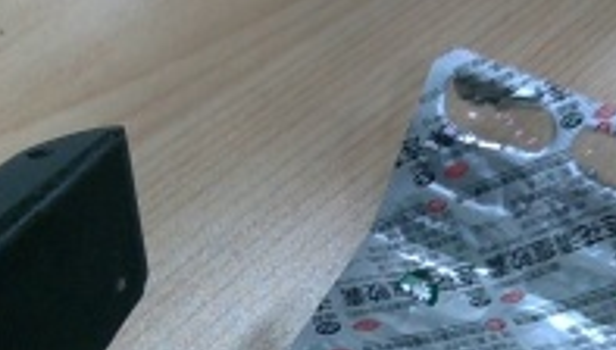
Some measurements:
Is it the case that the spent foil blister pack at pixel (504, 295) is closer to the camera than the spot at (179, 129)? yes
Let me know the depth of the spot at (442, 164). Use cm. 13.1cm
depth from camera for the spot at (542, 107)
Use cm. 12.3cm
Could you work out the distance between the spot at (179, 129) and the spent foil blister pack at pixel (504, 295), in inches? 3.2in
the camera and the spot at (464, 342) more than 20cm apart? no
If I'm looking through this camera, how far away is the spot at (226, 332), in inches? 5.5in
